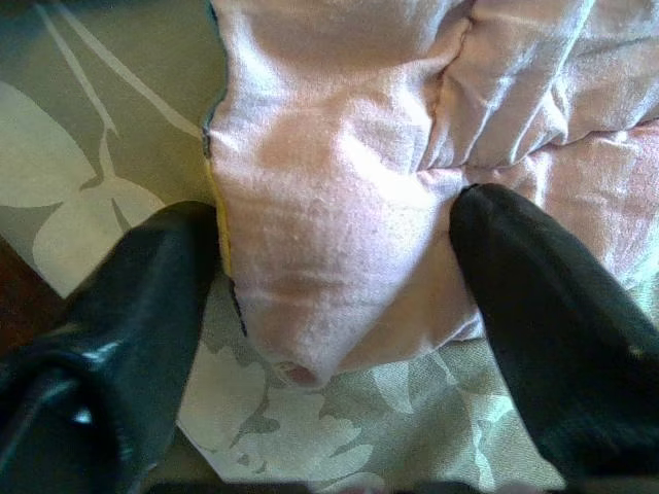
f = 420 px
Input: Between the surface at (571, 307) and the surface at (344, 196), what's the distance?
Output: 4.1 cm
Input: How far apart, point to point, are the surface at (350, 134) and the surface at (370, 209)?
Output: 1.5 cm
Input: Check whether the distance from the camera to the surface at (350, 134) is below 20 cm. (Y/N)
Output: Y
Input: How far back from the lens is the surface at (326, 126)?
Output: 7.8 cm
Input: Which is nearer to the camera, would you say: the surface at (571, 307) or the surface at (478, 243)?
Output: the surface at (571, 307)
